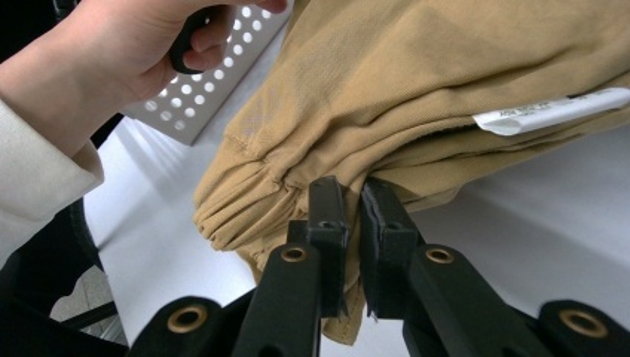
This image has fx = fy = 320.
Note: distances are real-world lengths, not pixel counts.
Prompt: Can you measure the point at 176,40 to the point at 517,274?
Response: Just about 8.8 inches.

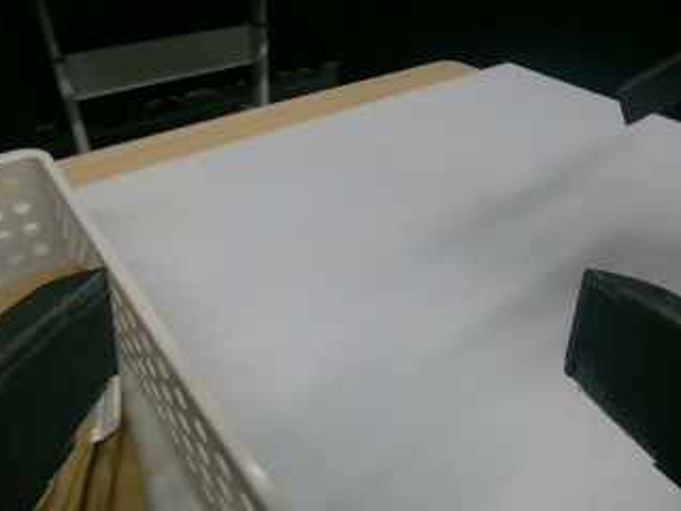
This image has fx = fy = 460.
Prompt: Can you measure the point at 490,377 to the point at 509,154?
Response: Just about 10.8 inches.

